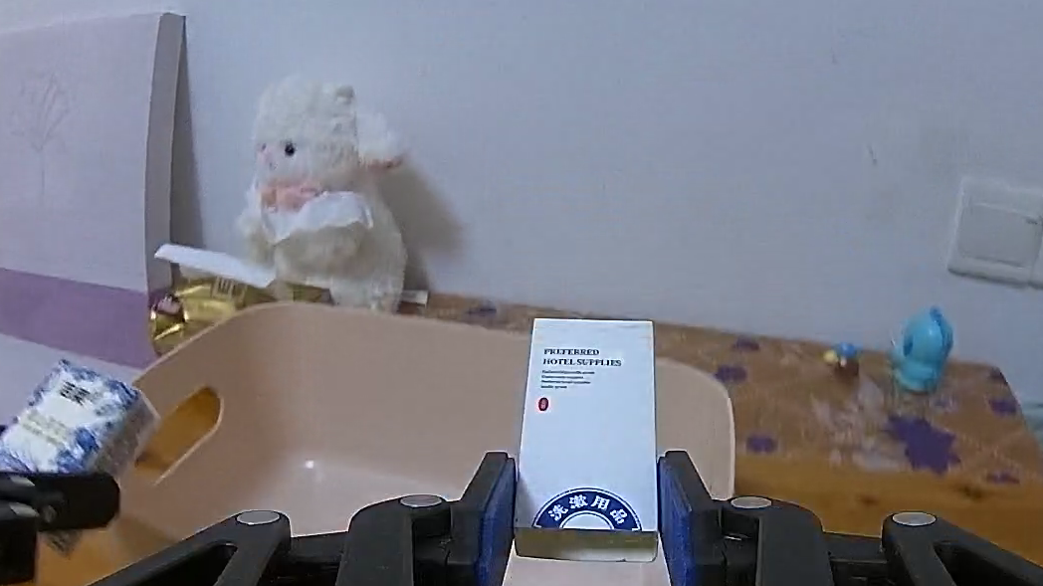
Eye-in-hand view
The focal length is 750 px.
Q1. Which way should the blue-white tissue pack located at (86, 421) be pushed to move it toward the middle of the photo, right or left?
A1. right

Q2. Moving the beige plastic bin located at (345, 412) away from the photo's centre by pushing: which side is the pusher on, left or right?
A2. right

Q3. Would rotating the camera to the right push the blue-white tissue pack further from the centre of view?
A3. yes

